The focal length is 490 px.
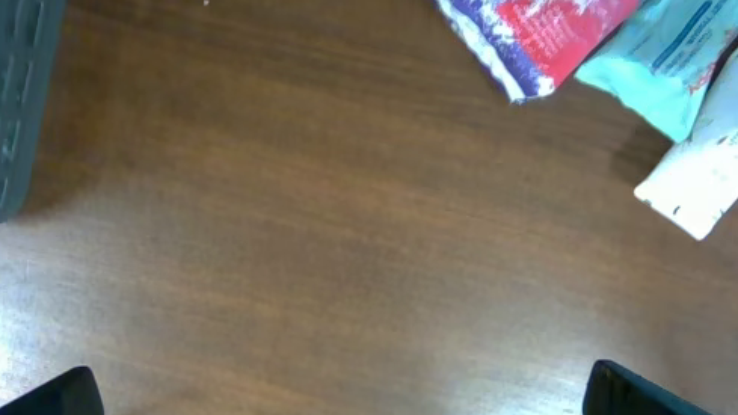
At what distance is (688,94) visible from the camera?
0.329m

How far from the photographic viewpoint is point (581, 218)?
0.370 m

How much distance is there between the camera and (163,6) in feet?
1.097

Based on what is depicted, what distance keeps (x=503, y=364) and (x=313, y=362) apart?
145 mm

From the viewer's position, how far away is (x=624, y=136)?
367mm

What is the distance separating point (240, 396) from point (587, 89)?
1.121ft

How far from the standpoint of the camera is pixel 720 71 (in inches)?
13.82

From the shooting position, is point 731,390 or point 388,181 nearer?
point 388,181

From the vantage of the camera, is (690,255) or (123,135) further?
(690,255)

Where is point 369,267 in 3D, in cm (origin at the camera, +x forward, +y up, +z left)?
(36.2, -4.5, 0.1)

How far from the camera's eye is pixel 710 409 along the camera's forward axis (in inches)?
15.44

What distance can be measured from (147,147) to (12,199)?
3.73 inches

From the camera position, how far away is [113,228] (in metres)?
0.345

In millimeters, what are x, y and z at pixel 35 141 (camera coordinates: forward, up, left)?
(331, 47, 234)

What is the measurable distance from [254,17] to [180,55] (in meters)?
0.058

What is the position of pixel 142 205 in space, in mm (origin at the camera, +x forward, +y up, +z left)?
(345, 1, 163)

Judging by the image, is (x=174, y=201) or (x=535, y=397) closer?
(x=174, y=201)

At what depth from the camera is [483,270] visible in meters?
0.368

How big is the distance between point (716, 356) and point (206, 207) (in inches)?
16.04

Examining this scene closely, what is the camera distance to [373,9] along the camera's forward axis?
0.345m

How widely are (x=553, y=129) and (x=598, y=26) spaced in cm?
8.1
